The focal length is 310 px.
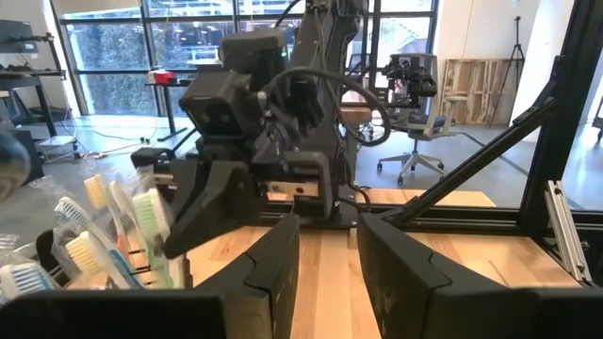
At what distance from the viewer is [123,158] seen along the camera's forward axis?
3.286 m

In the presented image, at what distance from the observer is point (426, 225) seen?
542 millimetres

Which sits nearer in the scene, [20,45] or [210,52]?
[20,45]

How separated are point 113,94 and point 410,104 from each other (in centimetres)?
466.4

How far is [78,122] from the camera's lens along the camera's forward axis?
457.7cm

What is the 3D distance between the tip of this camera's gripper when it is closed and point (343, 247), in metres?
0.416

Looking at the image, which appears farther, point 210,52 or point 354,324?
point 210,52

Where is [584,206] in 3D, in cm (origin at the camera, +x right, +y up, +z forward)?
(214.2, -26.2, 230.0)

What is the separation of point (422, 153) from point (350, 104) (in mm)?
1836

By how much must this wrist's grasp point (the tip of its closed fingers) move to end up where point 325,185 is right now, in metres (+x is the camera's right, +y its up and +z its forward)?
(0.007, 0.009, 0.123)

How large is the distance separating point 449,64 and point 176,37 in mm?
3747

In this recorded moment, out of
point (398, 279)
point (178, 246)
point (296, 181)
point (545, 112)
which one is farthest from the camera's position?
point (545, 112)

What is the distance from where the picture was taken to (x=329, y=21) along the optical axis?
0.436 meters

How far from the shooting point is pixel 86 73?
182.48 inches

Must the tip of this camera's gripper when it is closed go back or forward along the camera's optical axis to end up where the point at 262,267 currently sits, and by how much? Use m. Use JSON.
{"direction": "back", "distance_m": 0.044}

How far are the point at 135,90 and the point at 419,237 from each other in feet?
16.821

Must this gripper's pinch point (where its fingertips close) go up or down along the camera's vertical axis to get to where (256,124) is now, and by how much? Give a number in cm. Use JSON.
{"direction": "up", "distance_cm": 5.9}

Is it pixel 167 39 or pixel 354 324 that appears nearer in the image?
pixel 354 324

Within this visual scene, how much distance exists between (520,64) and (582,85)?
14.008 feet

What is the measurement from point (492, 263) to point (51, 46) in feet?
14.783

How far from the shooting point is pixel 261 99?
0.247 metres

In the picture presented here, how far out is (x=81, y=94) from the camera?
15.583ft

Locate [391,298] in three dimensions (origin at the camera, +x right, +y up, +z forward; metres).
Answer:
(0.022, -0.032, 0.077)

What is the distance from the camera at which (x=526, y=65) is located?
3.604 metres

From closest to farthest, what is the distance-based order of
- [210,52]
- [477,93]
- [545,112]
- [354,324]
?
[354,324], [545,112], [477,93], [210,52]

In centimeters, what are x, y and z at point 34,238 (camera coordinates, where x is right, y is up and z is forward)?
(-180.4, -44.5, 202.3)

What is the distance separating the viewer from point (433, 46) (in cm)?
384.4
